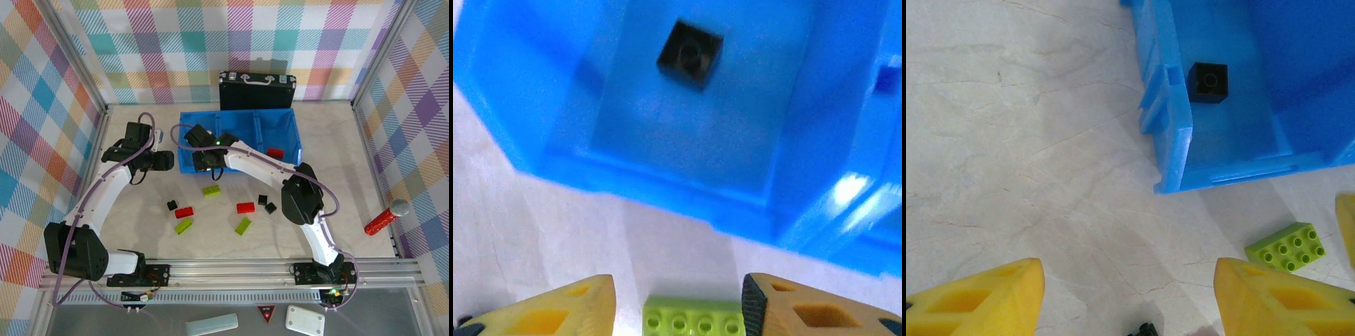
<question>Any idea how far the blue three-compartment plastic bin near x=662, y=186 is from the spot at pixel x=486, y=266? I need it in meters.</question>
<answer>0.161 m</answer>
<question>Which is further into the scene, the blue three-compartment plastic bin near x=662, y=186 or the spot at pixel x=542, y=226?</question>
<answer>the spot at pixel x=542, y=226</answer>
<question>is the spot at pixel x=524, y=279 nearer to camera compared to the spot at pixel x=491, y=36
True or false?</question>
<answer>false</answer>
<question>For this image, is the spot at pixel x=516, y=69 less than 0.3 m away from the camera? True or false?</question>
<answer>true</answer>
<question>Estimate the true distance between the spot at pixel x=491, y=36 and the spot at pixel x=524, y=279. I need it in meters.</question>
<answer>0.172 m</answer>
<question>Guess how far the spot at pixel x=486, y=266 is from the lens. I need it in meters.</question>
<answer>0.222 m</answer>
